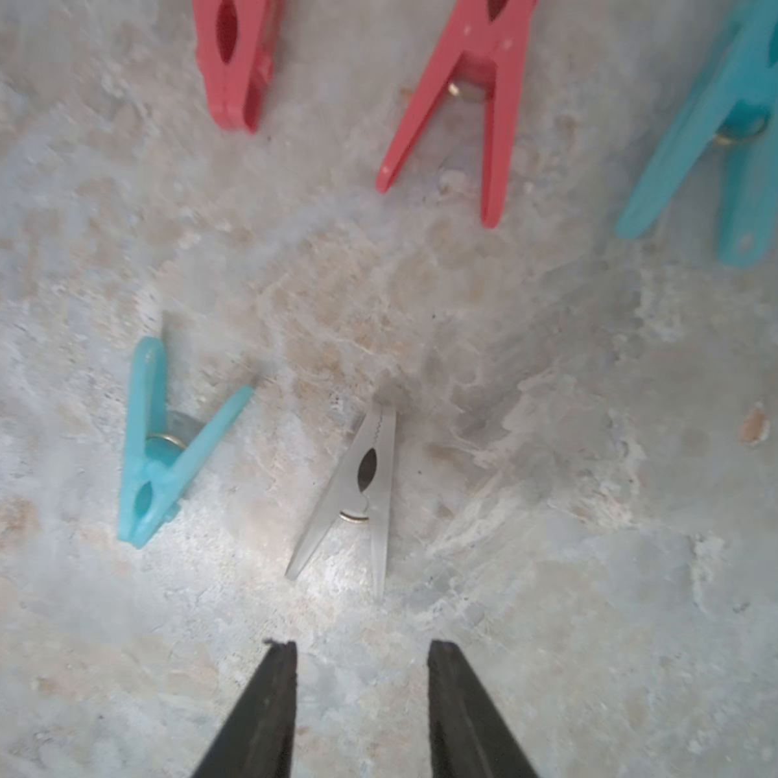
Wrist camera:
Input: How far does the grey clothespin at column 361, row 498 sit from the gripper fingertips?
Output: ~44 millimeters.
